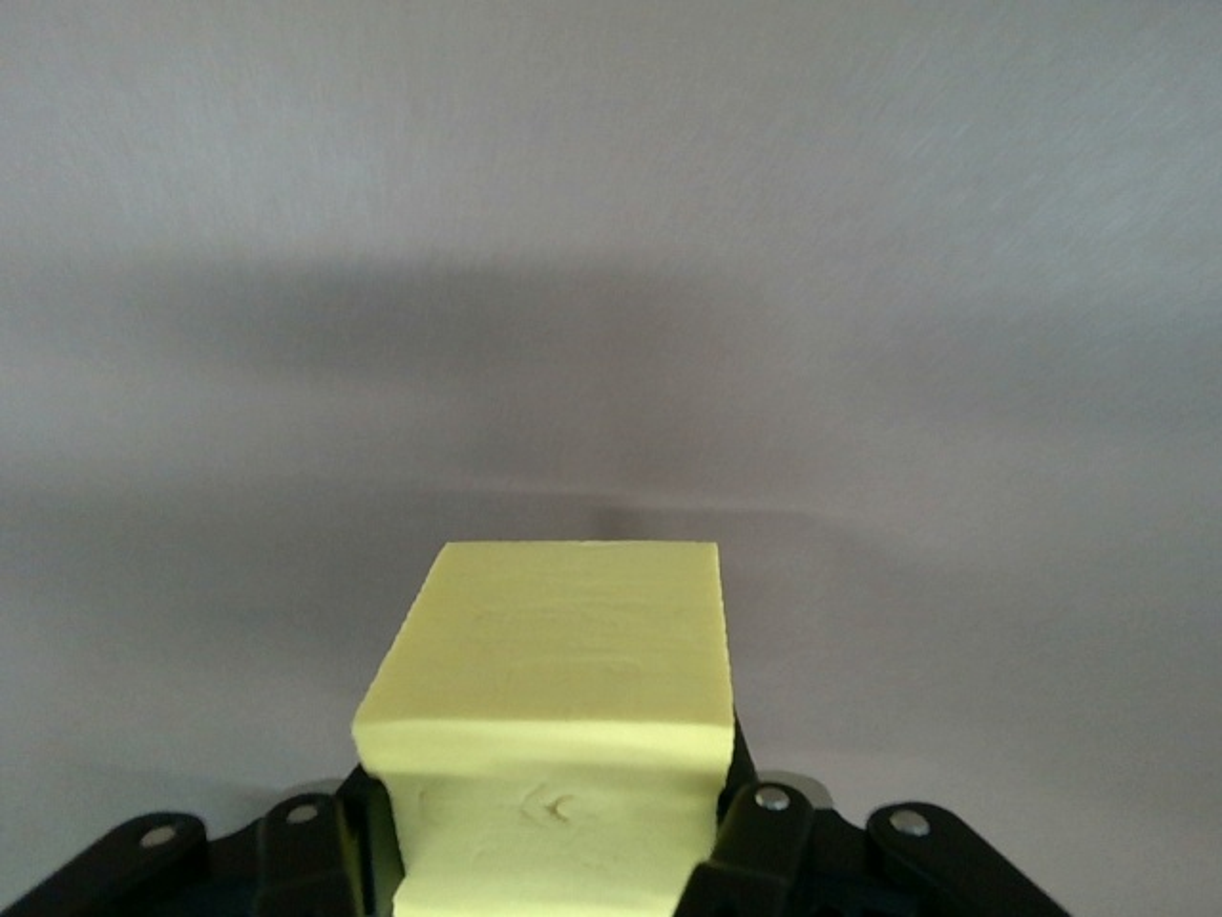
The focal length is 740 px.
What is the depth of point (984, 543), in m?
0.203
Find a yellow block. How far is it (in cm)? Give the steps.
Location: (545, 725)
Endpoints: (354, 729), (732, 729)
Apparent span = 732 - 354 = 378 px
Real span ~ 6.1 cm
Depth = focal length * real span / apparent span = 740 * 6.1 / 378 = 11.9 cm
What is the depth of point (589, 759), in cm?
12.0
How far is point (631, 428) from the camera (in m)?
0.209
